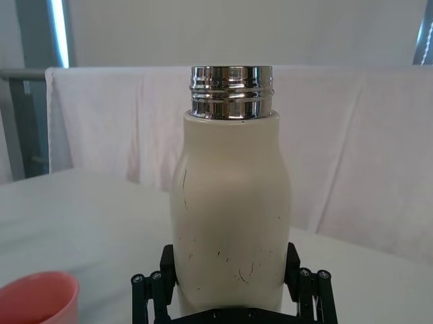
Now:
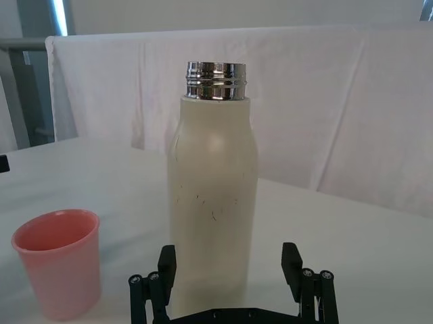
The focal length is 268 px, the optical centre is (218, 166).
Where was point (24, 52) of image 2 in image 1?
[25, 82]
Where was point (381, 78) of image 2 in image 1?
[379, 120]
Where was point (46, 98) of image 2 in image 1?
[43, 126]
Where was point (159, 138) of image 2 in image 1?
[155, 171]
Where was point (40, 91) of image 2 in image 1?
[38, 119]
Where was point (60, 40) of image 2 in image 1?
[60, 71]
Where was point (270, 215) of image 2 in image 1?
hidden
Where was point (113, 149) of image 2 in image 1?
[107, 182]
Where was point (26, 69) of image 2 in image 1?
[25, 99]
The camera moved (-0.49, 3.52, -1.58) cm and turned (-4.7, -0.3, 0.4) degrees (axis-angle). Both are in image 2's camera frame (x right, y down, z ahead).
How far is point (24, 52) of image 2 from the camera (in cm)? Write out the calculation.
Same point in image 1: (25, 82)
Lens distortion: small
Corrected for the turn = (25, 82) rotated by (4.7, 0.3, -0.4) degrees = (21, 59)
Disparity in y = 59 - 52 = 7 px, too small to triangulate
Depth: about 108.7 cm
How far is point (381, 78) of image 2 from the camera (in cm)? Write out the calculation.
Same point in image 1: (379, 120)
Lens distortion: small
Corrected for the turn = (379, 120) rotated by (4.7, 0.3, -0.4) degrees = (383, 96)
Disparity in y = 96 - 78 = 18 px
Pixels from centre = 96 - 166 = -70 px
Depth = (focal length * move down - pixels from centre * move ahead) / disparity = (268 * 3.52 - (-70) * (-1.58)) / 18 = (943.36 - 110.6) / 18 = 832.76 / 18 = 46.3 cm
